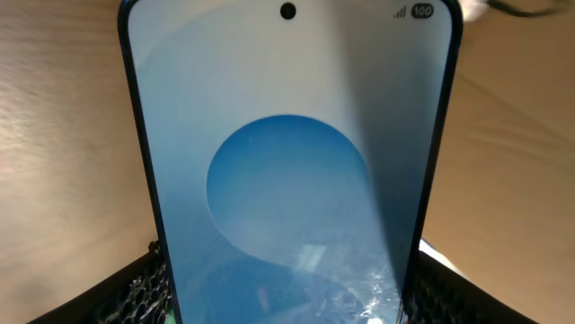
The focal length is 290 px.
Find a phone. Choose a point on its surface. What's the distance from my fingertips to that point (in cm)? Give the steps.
Where the fingertips would meet: pixel (286, 266), depth: about 9.5 cm
Phone: pixel (290, 90), depth: about 7.1 cm
Ahead = object depth - fingertip depth = 7.1 - 9.5 = -2.4 cm
Right of the fingertips: about 0.1 cm
Down from the fingertips: about -5.1 cm
Distance = sqrt(ahead^2 + right^2 + down^2) = sqrt((-2.4)^2 + 0.1^2 + (-5.1)^2) = 5.6 cm
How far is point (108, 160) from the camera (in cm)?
18.9
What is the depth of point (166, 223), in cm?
8.3
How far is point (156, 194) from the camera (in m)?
0.080
